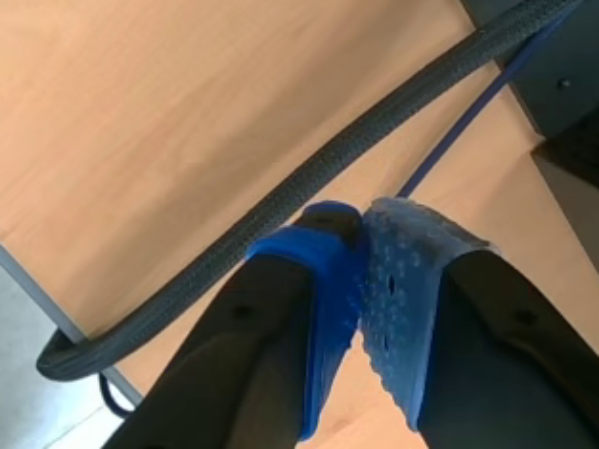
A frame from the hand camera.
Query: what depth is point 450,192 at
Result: Estimated at 0.382 metres.
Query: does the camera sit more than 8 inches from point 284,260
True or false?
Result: false
